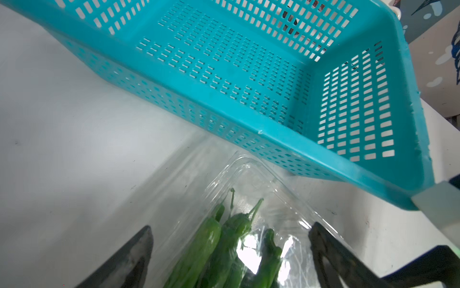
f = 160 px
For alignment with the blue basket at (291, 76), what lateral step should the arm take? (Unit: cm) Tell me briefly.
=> About 10.3 centimeters right, I think.
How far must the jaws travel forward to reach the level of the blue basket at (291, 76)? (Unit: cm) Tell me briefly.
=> Looks like 22.0 centimeters.
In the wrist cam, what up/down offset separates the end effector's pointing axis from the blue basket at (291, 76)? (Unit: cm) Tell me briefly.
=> You need 5.7 centimeters up.
